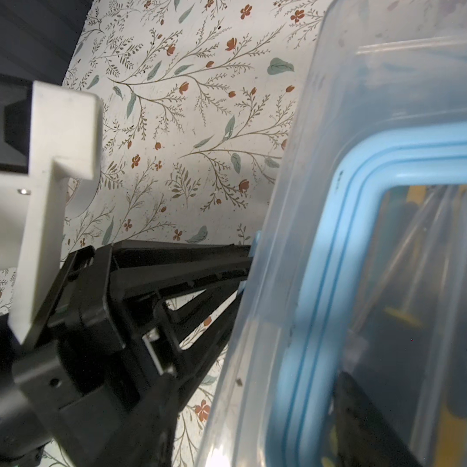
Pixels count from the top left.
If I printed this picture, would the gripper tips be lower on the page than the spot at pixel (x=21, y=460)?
No.
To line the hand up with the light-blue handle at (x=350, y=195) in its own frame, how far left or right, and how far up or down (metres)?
Right: 0.030 m / up: 0.054 m.
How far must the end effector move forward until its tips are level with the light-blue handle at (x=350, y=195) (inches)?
0.8 in.
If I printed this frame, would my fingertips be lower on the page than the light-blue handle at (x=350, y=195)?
Yes.
